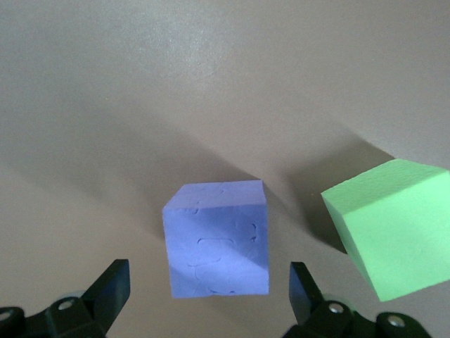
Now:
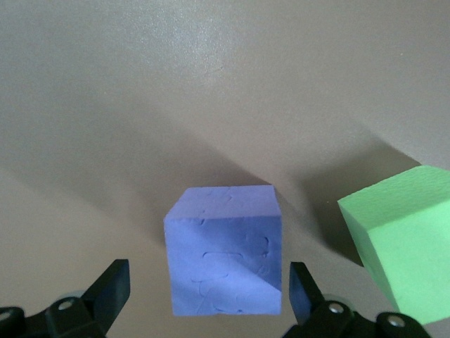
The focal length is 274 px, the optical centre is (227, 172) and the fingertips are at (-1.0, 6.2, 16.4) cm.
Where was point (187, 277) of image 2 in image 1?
[183, 261]
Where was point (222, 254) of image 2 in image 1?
[215, 240]
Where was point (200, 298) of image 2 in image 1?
[196, 281]
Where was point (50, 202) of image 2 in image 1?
[55, 200]
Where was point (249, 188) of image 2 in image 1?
[240, 183]
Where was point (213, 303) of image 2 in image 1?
[208, 286]
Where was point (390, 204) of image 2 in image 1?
[364, 193]
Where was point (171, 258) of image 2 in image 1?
[169, 245]
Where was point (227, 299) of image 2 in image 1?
[220, 281]
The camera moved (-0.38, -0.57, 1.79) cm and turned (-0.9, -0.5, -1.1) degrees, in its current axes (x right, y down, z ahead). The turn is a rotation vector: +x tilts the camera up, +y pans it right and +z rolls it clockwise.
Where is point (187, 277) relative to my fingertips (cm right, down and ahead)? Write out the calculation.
Match in image 1: (183, 261)
Lens distortion: small
With the camera's turn undone = (183, 261) rotated by (0.9, 0.5, 1.1) degrees = (184, 255)
Shift in y = 255 - 277 = -22 px
Pixels from centre = 255 - 172 = 83 px
Depth = (focal length * move down - pixels from centre * move ahead) / shift = (274 * (-0.57) - 83 * 1.79) / (-22) = (-156.18 - 148.57) / (-22) = -304.75 / (-22) = 13.9 cm
Right of the camera = (x - centre x) * depth / focal length = (187 - 227) * 13.9 / 274 = -2.0 cm
Down from the camera = (y - centre y) * depth / focal length = (277 - 172) * 13.9 / 274 = 5.3 cm
Offset = (right, down, depth) - fingertips = (-2.0, 5.3, 13.9) - (-1.0, 6.2, 16.4) = (-1.0, -0.9, -2.5) cm
Between the fingers? maybe
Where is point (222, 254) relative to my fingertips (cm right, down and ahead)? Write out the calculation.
Match in image 1: (215, 240)
Lens distortion: small
With the camera's turn undone = (215, 240) rotated by (0.9, 0.5, 1.1) degrees = (216, 235)
Shift in y = 235 - 254 = -19 px
Pixels from centre = 235 - 172 = 63 px
Depth = (focal length * move down - pixels from centre * move ahead) / shift = (274 * (-0.57) - 63 * 1.79) / (-19) = (-156.18 - 112.77) / (-19) = -268.95 / (-19) = 14.2 cm
Right of the camera = (x - centre x) * depth / focal length = (222 - 227) * 14.2 / 274 = -0.3 cm
Down from the camera = (y - centre y) * depth / focal length = (254 - 172) * 14.2 / 274 = 4.2 cm
Offset = (right, down, depth) - fingertips = (-0.3, 4.2, 14.2) - (-1.0, 6.2, 16.4) = (0.7, -2.0, -2.2) cm
Between the fingers? no
